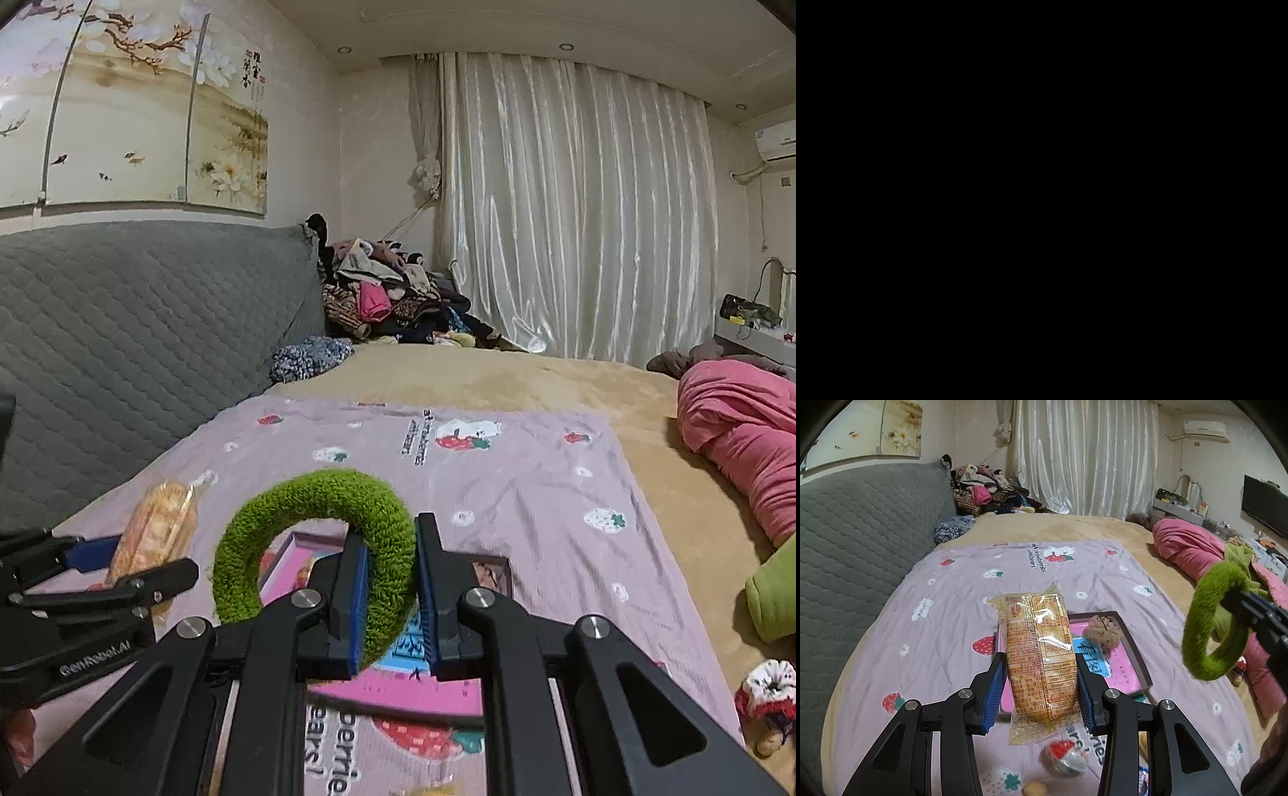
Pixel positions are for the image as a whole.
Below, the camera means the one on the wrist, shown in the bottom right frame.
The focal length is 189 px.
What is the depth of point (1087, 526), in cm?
118.3
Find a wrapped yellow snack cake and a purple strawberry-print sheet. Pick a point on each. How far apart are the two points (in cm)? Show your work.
Wrapped yellow snack cake: at (1039, 655), depth ≈ 10.4 cm
Purple strawberry-print sheet: at (946, 613), depth ≈ 48.6 cm
Offset across the image ≈ 26.6 cm
Depth offset = 48.6 - 10.4 = 38.2 cm
Distance = sqrt(offset across the image^2 + depth offset^2) = sqrt(26.6^2 + 38.2^2) = 46.5 cm
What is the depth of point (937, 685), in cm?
32.6
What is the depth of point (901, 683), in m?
0.308
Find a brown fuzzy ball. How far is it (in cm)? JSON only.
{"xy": [1103, 633], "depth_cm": 39.4}
